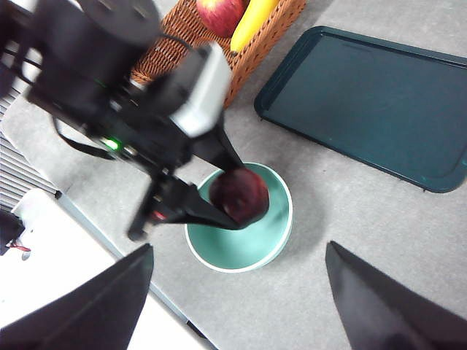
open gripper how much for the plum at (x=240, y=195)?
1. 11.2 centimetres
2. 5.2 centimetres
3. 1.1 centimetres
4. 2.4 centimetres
2. 5.2 centimetres
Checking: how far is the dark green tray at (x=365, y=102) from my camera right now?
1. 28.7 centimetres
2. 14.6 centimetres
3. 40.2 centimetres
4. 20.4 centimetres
3. 40.2 centimetres
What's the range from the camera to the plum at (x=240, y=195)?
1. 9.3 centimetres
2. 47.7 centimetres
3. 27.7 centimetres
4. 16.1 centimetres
3. 27.7 centimetres
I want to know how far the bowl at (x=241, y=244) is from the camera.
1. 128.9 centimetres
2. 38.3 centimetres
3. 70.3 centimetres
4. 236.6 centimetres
2. 38.3 centimetres
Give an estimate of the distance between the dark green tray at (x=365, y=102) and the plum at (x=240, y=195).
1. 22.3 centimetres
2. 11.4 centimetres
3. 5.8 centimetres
1. 22.3 centimetres
